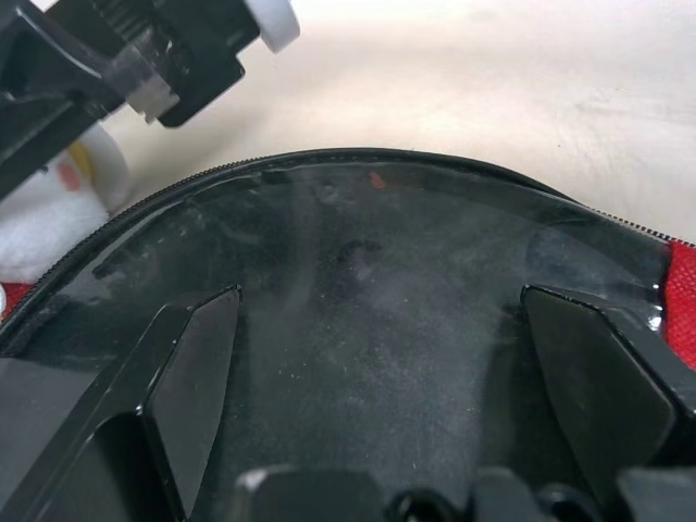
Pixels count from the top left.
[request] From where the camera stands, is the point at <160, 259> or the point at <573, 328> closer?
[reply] point at <573, 328>
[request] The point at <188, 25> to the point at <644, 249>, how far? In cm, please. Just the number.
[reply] 12.3
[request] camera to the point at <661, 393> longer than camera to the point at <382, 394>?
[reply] No
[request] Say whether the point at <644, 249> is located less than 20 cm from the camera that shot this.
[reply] Yes
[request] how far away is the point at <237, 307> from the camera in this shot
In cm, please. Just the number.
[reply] 10.5
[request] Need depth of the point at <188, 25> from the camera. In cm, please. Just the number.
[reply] 9.7
